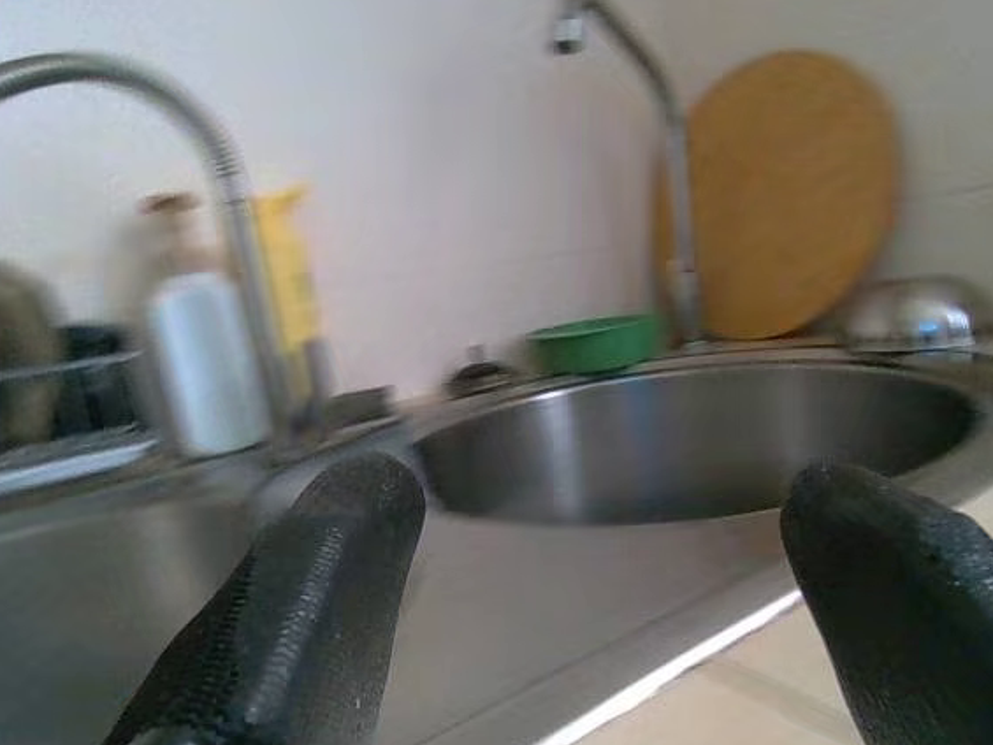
Suppose the gooseneck faucet was accidentally set down in the white bottle at <204, 350>'s spot. To return it, should it go right or left in this view? -> right
If a tracker's offset is estimated x minus true x (rightward positive), and it put the estimate on the gooseneck faucet when the truth was the white bottle at <204, 350>, is the offset positive or negative? -> positive
To focus on the white bottle at <204, 350> instead of the gooseneck faucet, should a photographer set the lens farther or nearer? -> nearer
